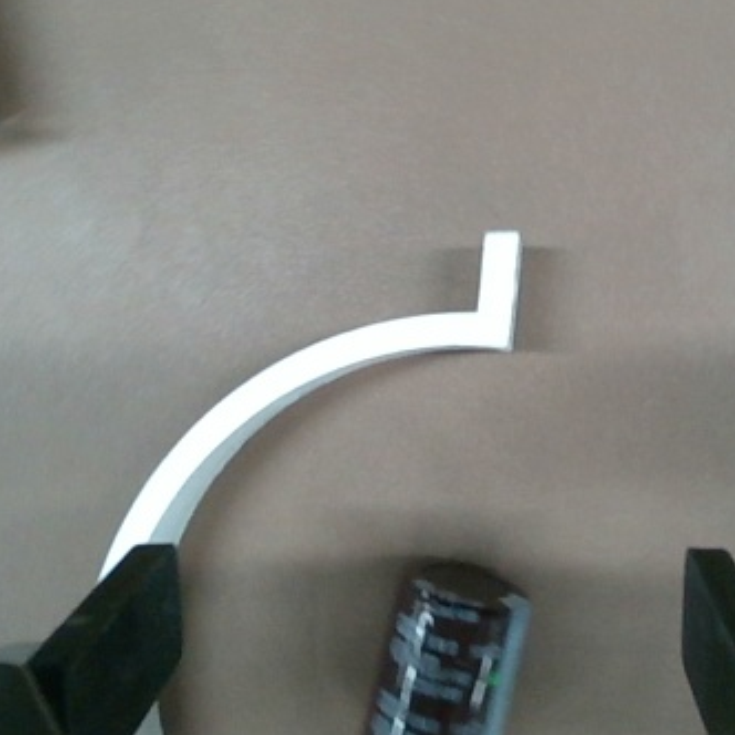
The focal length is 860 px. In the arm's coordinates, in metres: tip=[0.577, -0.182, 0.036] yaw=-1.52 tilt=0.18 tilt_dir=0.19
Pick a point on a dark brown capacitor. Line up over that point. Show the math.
Dark brown capacitor: pixel (439, 671)
Going straight down, the gripper lands at: (442, 561)
Offset right in the picture ≈ 0.000 m
Offset up in the picture ≈ -0.019 m
Picture right, in the arm's axes = (cos(yaw), sin(yaw)) = (cos(-1.52), sin(-1.52)) = (0.051, -0.999)
Picture up, in the arm's axes = (-sin(yaw), cos(yaw)) = (0.999, 0.051)
Move = offset right × picture right + offset up × picture up = 0.000 × (0.051, -0.999) + (-0.019) × (0.999, 0.051) = (-0.019, -0.001) m
Goal = tip + move = (0.577, -0.182) + (-0.019, -0.001) = (0.558, -0.183) m
Distance to move = √((-0.019)² + (-0.001)²) = 0.019 m
Lined up already (within 0.02 m)? 0.019 < 0.02, so yes
